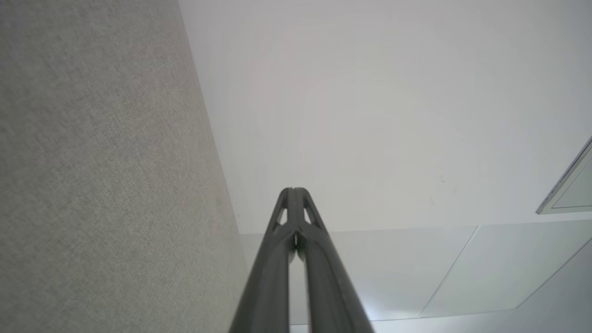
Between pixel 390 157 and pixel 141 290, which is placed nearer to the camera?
pixel 141 290

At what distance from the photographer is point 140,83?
0.686ft

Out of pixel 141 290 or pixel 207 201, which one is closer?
pixel 141 290

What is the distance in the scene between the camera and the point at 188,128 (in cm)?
30.4

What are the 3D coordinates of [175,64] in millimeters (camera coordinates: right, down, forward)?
(-146, -116, 278)

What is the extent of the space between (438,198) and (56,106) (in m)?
0.79

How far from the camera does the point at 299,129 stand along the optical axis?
22.33 inches

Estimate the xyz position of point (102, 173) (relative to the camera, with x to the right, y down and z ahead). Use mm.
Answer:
(-141, 12, 164)

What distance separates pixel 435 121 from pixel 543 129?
29.9 cm

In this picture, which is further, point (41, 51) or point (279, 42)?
point (279, 42)

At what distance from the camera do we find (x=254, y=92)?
0.52m

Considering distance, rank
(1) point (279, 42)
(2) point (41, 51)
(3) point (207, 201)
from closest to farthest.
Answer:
(2) point (41, 51) → (3) point (207, 201) → (1) point (279, 42)

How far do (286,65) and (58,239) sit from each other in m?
0.46

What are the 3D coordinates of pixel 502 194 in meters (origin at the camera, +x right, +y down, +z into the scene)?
(0.612, 0.108, 0.633)

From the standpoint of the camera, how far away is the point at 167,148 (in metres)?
0.25

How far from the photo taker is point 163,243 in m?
0.23

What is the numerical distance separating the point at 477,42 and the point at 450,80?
0.266 ft

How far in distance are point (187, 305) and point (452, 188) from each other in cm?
68.9

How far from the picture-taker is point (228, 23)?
1.495ft

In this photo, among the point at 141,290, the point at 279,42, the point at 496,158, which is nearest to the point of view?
the point at 141,290

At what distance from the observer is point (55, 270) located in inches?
5.12

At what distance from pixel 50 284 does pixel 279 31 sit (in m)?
0.48

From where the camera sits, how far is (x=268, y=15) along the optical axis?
17.55 inches
